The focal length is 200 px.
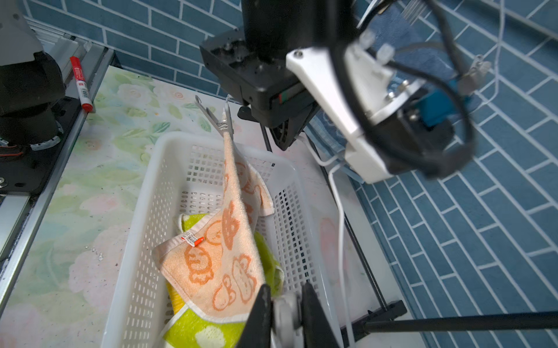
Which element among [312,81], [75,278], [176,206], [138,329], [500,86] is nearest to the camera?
[312,81]

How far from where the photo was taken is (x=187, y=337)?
0.857ft

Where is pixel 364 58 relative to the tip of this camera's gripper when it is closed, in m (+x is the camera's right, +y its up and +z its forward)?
(0.046, 0.115, 0.015)

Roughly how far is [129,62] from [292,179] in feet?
1.761

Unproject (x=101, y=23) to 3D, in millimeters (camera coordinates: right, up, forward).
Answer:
(-422, 343, 457)

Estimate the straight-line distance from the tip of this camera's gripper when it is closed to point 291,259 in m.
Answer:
0.284

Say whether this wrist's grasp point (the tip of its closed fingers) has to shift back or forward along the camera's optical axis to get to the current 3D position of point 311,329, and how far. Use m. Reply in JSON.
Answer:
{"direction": "back", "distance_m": 0.031}

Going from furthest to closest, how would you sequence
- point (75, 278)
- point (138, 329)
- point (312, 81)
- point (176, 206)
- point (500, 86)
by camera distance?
point (500, 86), point (176, 206), point (75, 278), point (138, 329), point (312, 81)

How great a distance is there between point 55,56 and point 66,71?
48 millimetres

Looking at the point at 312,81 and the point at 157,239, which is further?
the point at 157,239

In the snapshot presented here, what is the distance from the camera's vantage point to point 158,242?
28.3 centimetres

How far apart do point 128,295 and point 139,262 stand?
0.033 metres

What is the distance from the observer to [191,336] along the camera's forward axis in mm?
263

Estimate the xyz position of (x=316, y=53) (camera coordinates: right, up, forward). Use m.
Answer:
(0.019, 0.067, 0.111)

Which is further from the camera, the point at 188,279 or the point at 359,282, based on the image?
the point at 359,282

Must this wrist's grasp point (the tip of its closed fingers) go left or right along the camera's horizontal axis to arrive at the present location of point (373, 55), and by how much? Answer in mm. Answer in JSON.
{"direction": "right", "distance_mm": 53}

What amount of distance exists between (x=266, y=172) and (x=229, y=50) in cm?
30.2

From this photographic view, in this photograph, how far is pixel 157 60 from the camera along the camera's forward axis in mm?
540

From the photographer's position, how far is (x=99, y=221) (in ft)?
0.982

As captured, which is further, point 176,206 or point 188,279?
point 176,206

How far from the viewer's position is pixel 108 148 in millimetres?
366

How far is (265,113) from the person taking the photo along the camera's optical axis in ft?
0.397

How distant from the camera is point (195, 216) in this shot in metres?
0.355

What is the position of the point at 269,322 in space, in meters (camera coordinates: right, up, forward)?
(-0.004, -0.047, 0.069)

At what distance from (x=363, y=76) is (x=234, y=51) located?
0.079m

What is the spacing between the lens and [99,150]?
1.169 ft
